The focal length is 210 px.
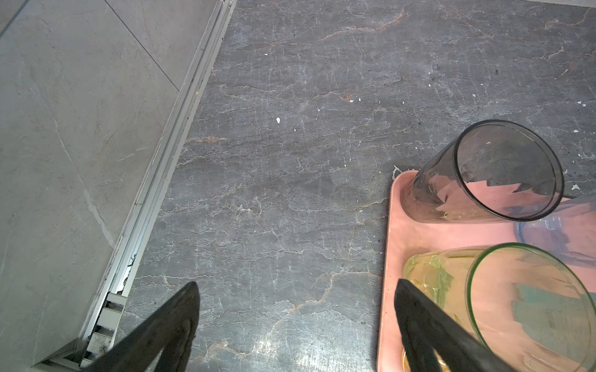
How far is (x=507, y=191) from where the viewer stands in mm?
206

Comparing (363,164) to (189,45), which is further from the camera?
(189,45)

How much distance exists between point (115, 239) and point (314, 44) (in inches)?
19.00

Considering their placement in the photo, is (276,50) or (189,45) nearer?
(276,50)

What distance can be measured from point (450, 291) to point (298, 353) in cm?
19.4

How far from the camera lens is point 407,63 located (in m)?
0.375

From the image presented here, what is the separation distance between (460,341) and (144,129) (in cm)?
46.5

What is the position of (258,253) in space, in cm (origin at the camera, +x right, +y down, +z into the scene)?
(-5.6, 10.2, 29.7)

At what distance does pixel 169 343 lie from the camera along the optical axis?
0.249 ft

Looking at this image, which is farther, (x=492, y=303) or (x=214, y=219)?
(x=214, y=219)

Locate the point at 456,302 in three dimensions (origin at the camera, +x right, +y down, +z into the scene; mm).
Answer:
(122, 90, 160)

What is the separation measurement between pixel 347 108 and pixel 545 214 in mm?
262

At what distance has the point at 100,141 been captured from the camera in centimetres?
30.4

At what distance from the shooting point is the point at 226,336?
27.1 centimetres

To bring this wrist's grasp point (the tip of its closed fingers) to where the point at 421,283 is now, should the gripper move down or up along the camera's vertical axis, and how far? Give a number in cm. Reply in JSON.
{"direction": "down", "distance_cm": 5.8}

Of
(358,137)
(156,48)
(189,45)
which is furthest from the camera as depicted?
(189,45)

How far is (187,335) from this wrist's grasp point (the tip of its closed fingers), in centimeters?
4.6

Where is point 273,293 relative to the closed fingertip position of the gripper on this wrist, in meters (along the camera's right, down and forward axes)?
(-0.032, 0.097, 0.188)

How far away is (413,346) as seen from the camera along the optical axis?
0.263ft

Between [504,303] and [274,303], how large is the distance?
24.3 centimetres

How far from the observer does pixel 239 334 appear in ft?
0.889

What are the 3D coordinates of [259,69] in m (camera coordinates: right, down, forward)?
(-0.072, -0.187, 0.388)

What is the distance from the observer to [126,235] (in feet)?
1.177

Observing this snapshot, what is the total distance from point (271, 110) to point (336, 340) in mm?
331

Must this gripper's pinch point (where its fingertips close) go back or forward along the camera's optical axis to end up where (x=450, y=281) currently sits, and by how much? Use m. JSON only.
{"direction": "forward", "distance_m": 0.081}

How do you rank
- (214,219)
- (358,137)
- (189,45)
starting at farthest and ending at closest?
(189,45) → (358,137) → (214,219)

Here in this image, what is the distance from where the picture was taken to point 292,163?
1.092 ft
